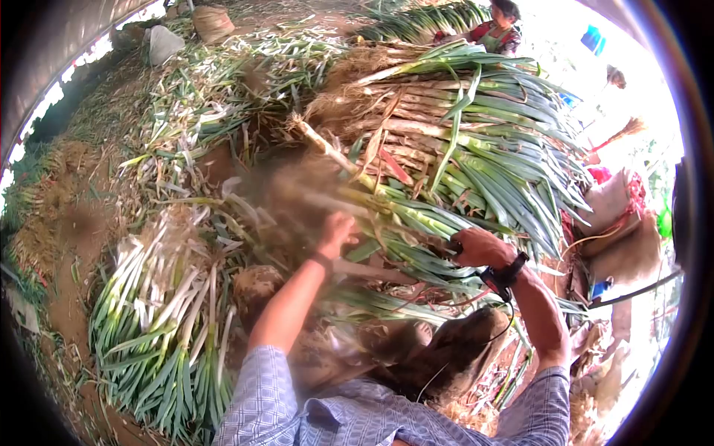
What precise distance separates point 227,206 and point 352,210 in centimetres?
64.3

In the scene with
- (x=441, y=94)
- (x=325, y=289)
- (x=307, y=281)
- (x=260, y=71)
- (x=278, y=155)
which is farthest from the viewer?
(x=260, y=71)

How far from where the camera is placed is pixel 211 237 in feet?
2.876

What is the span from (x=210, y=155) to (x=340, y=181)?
850mm

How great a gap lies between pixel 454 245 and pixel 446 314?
0.541 meters

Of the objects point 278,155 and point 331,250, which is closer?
point 331,250

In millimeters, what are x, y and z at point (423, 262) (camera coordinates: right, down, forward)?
(214, 128, 565)

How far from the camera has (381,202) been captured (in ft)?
1.959

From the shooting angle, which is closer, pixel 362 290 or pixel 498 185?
pixel 498 185

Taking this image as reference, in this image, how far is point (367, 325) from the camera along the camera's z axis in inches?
30.76

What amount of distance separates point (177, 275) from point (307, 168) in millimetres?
673

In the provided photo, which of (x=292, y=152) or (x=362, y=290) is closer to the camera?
(x=362, y=290)

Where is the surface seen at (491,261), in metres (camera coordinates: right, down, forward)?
(0.263, 0.084, 0.334)

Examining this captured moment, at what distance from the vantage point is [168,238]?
2.380 ft

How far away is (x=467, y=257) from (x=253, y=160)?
98.5cm

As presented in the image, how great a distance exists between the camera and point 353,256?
0.621m

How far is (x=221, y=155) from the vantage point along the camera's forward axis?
3.419ft

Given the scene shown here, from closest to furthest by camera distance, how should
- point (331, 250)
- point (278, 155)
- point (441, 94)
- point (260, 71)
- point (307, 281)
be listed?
point (307, 281) → point (331, 250) → point (441, 94) → point (278, 155) → point (260, 71)

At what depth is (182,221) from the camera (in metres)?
0.803

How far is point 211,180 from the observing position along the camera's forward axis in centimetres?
98.6

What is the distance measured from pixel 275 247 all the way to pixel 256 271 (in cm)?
46.2

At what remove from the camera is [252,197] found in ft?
3.120

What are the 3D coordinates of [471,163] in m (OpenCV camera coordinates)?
(0.345, -0.136, 0.526)
